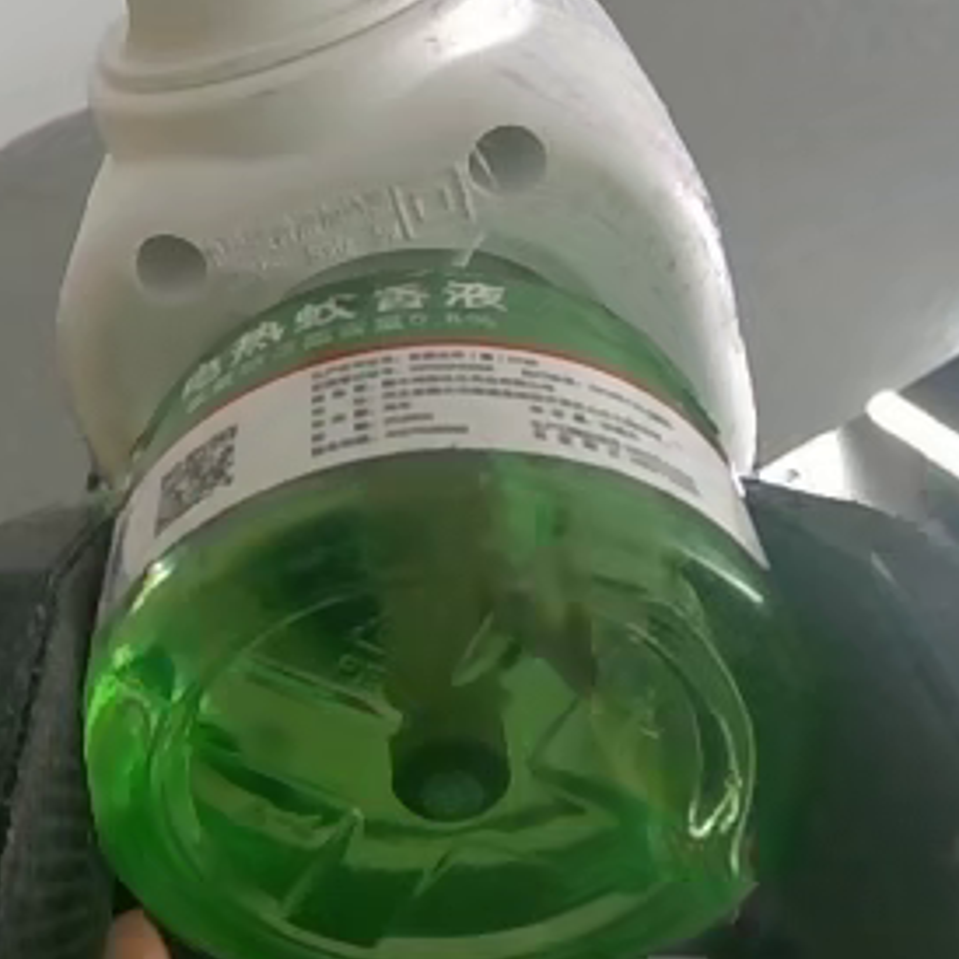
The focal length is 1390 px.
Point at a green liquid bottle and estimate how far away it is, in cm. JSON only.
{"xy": [446, 694], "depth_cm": 7.6}
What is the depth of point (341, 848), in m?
0.080
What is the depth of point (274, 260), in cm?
9.8
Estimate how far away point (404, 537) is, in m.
0.071
